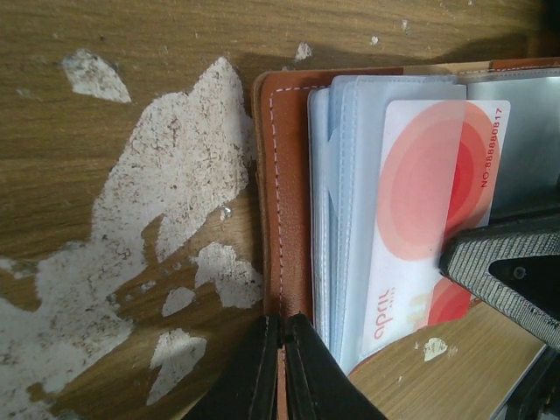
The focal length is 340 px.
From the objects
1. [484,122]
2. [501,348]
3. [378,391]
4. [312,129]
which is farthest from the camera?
[501,348]

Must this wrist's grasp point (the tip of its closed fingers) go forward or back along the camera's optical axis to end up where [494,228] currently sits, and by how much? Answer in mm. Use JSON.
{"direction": "forward", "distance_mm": 25}

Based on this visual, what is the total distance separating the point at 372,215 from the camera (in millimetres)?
95

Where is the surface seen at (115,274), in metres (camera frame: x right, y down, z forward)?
(-0.032, 0.012, 0.067)

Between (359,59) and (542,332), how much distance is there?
116 millimetres

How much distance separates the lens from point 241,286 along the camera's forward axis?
0.288ft

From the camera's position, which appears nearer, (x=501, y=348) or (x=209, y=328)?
(x=209, y=328)

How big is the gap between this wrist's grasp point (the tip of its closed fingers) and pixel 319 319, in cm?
1.2

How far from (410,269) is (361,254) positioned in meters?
0.030

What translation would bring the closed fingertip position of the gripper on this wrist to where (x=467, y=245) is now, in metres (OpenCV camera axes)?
(0.064, -0.023, 0.022)

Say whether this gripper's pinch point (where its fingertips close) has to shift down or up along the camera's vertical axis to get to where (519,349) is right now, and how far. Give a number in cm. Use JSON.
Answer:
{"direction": "down", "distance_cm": 8.7}

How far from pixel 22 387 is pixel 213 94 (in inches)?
2.59

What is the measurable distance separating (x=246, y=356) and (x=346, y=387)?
0.021 meters

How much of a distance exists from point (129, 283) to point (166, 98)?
0.037 metres

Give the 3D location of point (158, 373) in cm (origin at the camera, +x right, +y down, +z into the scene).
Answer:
(-2.8, 3.7, 7.9)

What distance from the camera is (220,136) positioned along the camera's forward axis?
7.5 centimetres

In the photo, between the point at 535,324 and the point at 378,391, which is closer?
the point at 535,324

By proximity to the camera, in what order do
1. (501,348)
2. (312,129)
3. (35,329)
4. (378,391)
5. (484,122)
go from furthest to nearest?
(501,348)
(378,391)
(484,122)
(312,129)
(35,329)

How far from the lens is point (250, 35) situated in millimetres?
73

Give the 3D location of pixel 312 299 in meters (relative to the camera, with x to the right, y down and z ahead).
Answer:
(0.010, 0.025, 0.100)

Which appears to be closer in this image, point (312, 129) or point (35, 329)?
point (35, 329)

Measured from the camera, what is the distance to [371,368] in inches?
5.53

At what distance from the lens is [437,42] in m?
0.117

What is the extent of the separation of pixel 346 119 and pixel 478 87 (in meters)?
0.066

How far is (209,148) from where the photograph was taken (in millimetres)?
74

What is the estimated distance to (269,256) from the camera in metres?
0.088

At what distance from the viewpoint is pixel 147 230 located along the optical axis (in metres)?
0.069
